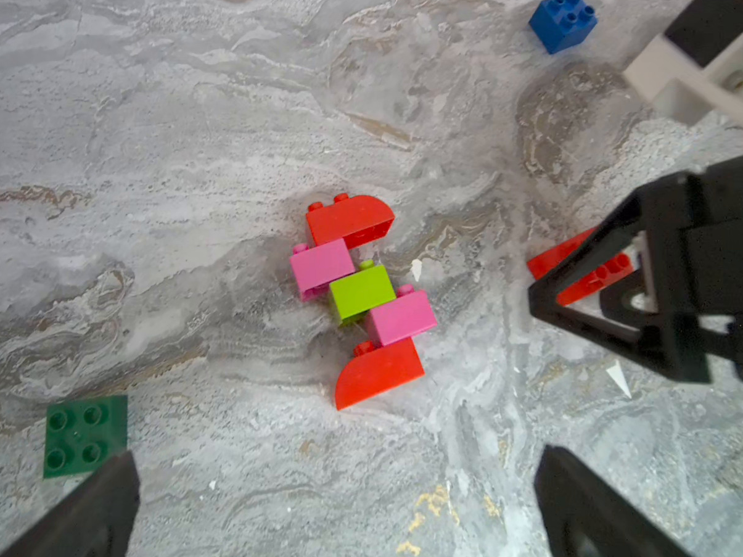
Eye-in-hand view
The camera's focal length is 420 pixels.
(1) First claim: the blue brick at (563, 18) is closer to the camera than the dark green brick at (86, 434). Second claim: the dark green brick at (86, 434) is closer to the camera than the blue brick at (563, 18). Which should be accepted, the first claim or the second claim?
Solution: the second claim
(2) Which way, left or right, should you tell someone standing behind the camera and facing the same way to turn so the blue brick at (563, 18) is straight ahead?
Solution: right
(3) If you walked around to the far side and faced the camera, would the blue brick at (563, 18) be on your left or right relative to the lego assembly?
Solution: left
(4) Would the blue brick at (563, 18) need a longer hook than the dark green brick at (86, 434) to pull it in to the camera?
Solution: yes
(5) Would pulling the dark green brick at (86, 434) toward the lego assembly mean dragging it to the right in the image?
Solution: yes
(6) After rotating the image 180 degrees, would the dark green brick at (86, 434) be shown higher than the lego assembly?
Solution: yes
